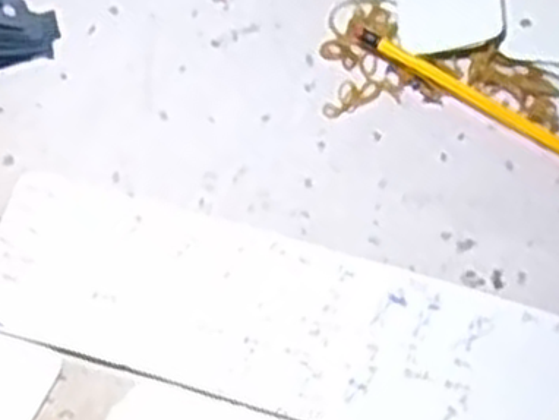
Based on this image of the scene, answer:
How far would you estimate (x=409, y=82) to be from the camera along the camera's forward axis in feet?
2.029

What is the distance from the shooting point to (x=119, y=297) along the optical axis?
0.560m

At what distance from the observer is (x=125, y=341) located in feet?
1.800

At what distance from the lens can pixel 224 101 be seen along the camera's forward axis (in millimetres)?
618

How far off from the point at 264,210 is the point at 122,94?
0.363 ft

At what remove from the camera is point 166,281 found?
564 mm

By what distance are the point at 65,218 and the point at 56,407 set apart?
0.350 ft

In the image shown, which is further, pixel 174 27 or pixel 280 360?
pixel 174 27

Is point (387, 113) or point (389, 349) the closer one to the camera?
point (389, 349)

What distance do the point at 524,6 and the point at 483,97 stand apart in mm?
62

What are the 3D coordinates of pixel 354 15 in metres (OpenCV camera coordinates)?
(0.044, -0.112, 0.642)

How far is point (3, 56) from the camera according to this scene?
0.622m

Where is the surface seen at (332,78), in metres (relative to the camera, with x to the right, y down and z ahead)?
(0.030, -0.074, 0.621)

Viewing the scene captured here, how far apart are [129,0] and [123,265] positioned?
0.173 metres

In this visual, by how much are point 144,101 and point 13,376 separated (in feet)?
0.569

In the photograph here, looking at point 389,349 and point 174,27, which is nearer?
point 389,349

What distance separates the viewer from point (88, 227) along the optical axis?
0.580 metres

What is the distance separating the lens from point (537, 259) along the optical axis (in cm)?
56.8

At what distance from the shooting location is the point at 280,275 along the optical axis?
1.845 feet

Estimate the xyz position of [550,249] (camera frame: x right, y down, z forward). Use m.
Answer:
(0.143, 0.021, 0.571)

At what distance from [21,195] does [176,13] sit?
144 mm
